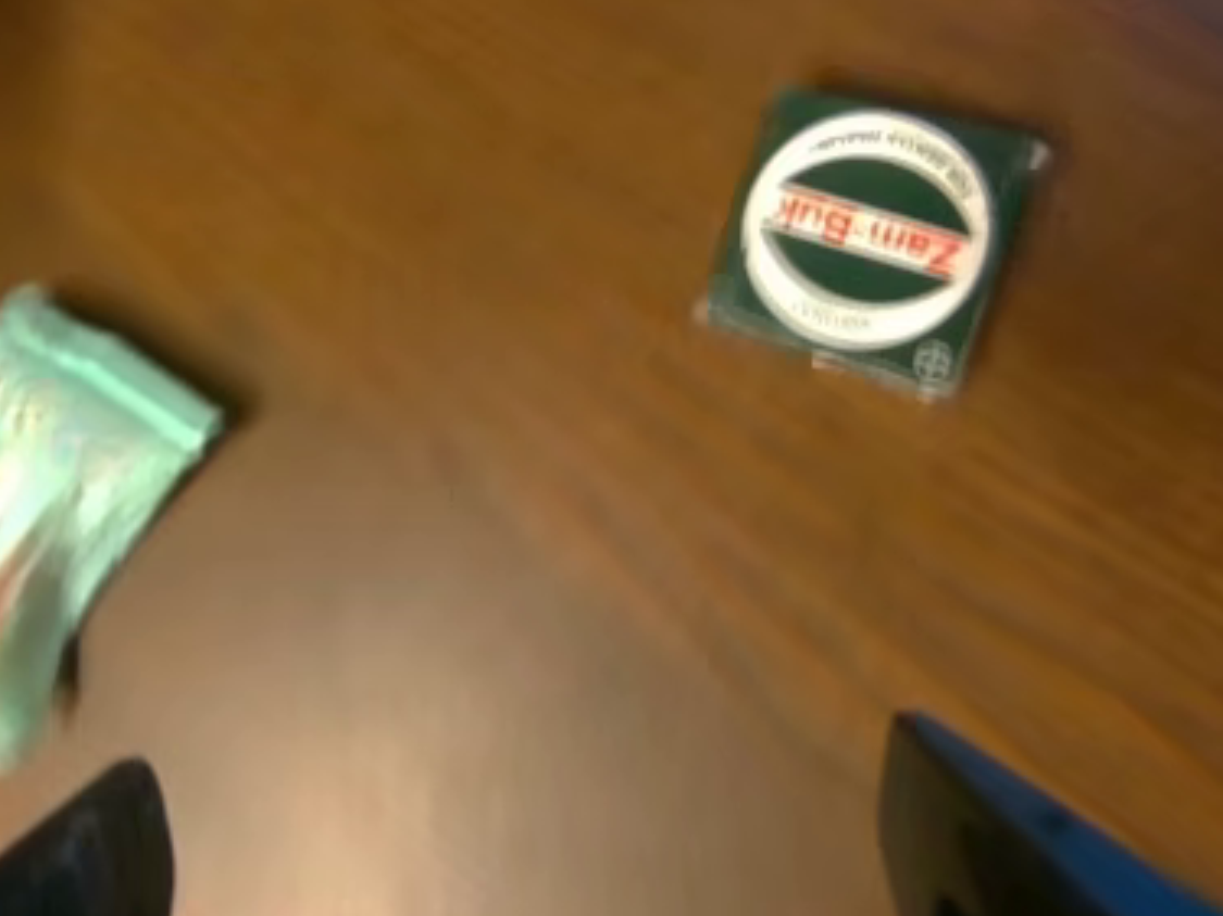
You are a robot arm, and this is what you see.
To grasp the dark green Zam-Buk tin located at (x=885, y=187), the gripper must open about 6.3 centimeters.
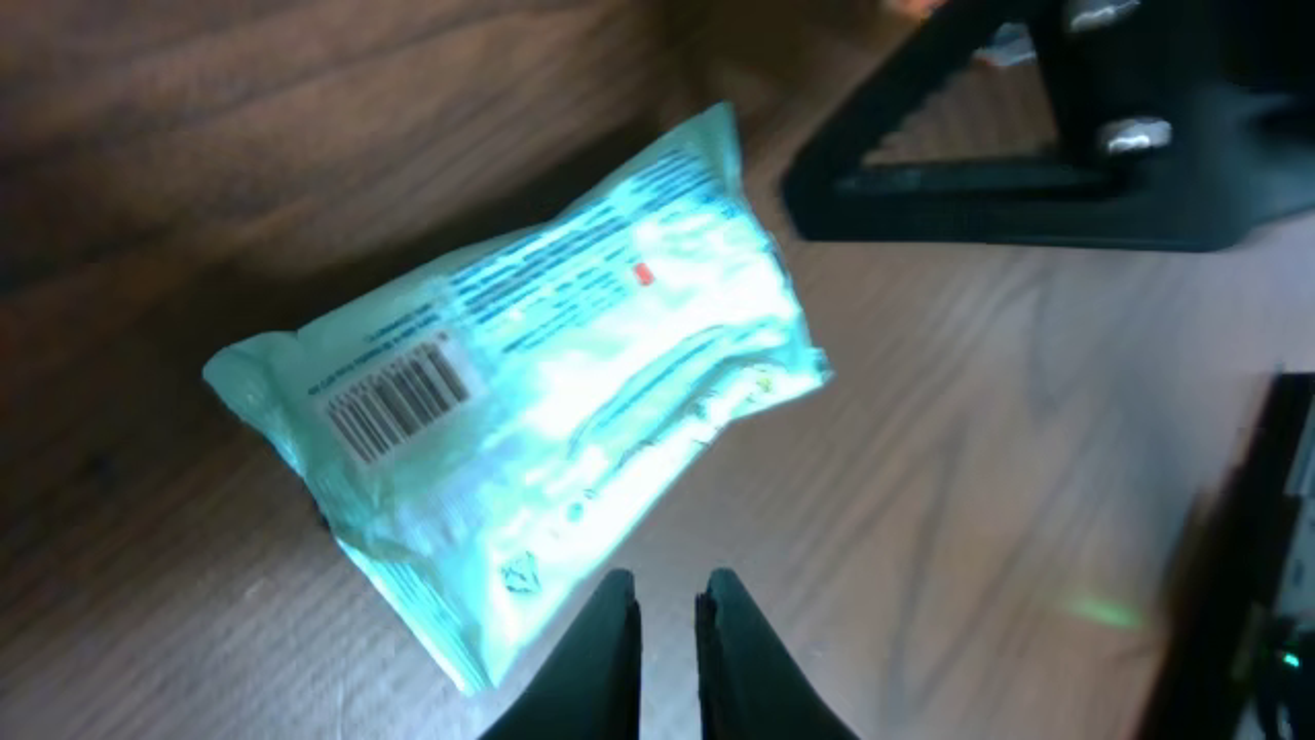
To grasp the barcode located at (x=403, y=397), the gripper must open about 1.4 centimeters.
